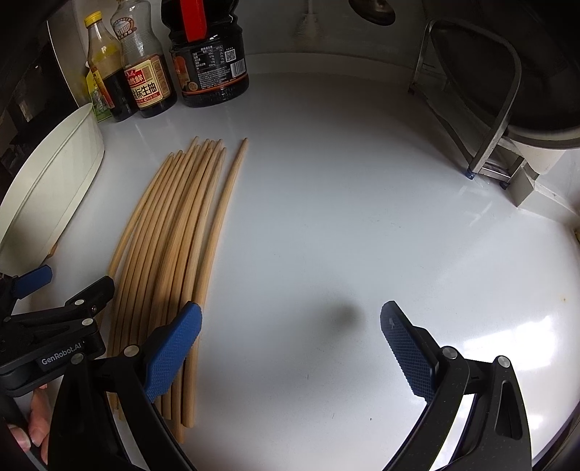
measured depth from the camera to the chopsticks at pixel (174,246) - 14 cm
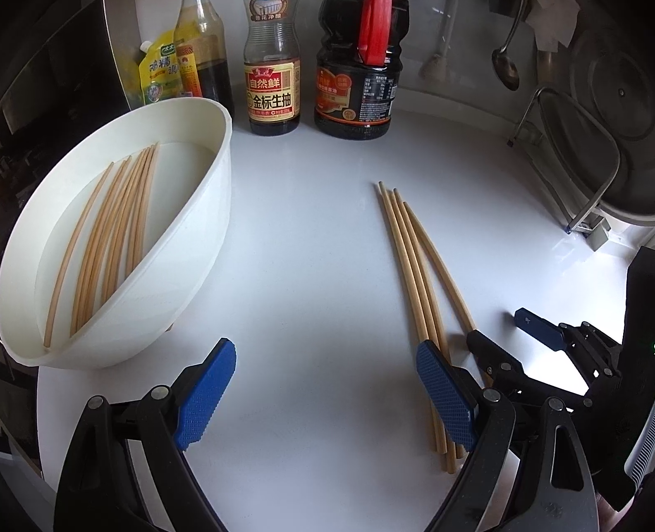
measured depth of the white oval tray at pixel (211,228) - 14 cm
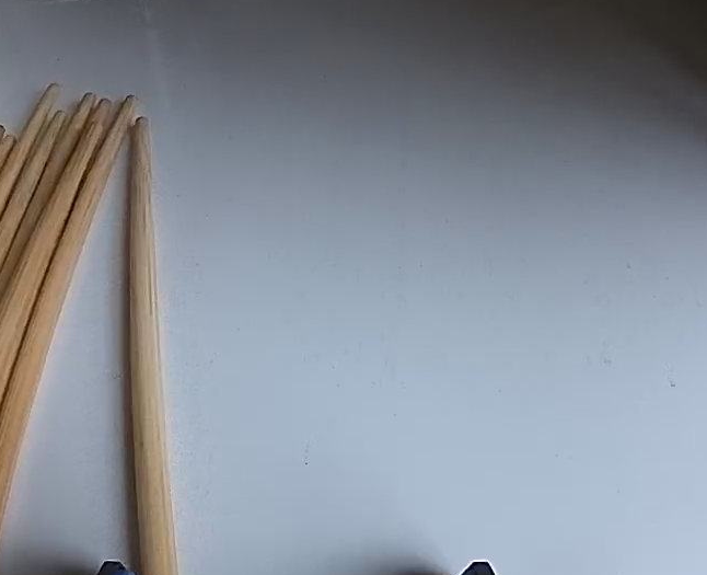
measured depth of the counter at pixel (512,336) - 16 cm
